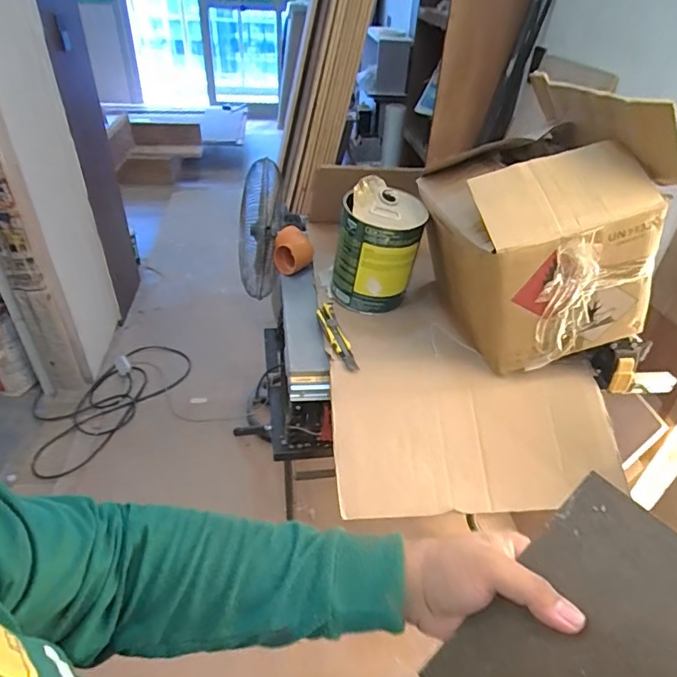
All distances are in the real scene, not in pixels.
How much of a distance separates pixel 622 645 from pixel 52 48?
8.745 feet

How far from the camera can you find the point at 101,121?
8.072ft

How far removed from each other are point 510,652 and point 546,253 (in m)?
0.547

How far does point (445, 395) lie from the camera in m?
0.860

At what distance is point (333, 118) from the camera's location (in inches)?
88.33

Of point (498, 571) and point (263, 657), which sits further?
point (263, 657)

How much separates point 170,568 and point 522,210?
65.6cm

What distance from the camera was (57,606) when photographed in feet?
0.962

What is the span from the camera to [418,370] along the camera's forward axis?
0.877 m

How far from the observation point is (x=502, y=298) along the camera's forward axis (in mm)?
766

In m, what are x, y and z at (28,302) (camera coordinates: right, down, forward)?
(-1.103, -0.128, 1.742)

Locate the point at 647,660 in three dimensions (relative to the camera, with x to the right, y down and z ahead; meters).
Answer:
(0.184, 0.191, 0.291)

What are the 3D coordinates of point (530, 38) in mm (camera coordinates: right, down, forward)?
(656, -1021, 1666)

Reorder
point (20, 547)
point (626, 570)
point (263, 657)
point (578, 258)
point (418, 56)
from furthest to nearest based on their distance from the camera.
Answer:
point (418, 56) → point (263, 657) → point (578, 258) → point (626, 570) → point (20, 547)

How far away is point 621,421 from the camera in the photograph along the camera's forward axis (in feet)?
3.844

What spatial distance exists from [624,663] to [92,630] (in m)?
0.337

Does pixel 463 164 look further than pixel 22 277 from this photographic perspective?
No

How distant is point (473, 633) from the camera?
34.7cm

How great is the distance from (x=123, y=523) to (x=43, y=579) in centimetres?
8.4

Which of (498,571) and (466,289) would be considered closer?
(498,571)

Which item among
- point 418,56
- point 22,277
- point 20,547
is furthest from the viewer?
point 418,56

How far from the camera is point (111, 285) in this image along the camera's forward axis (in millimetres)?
2171

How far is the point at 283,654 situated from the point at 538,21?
6.653 ft
